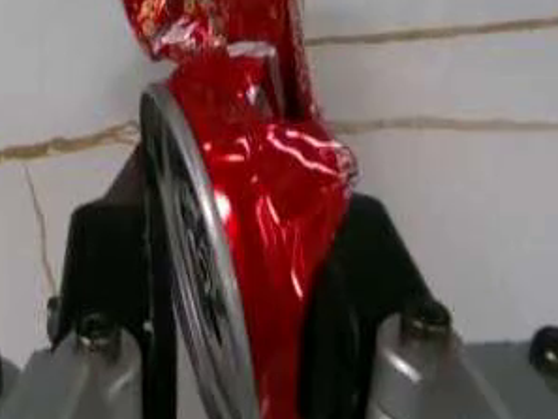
the point at (352,49) distance to camera:
7.2 inches.
the point at (418,2) camera distance:
7.5 inches.
the point at (493,320) distance to camera:
5.3 inches.
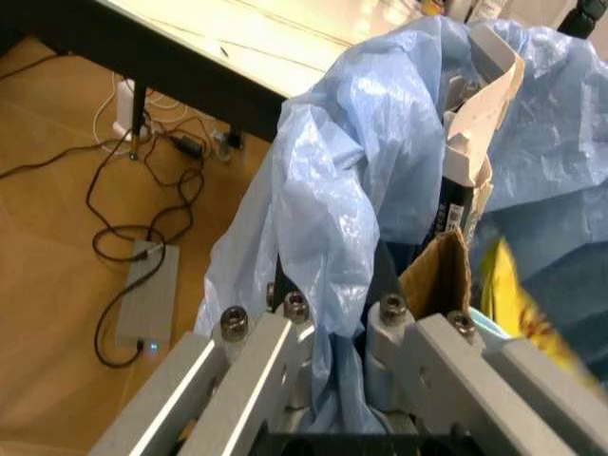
the point at (19,238) distance to camera:
33.4 inches.
the point at (50,108) camera distance:
44.1 inches.
the point at (117,123) distance to camera:
47.2 inches.
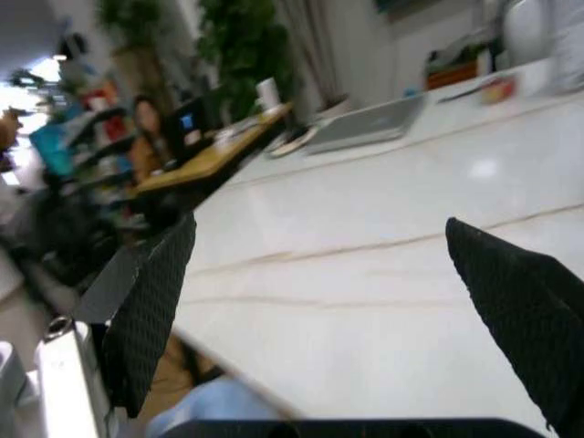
the point at (349,234) distance to camera:
19.2 inches.
the point at (224,54) camera distance:
109.6 inches.
the point at (432,39) distance to camera:
87.3 inches.
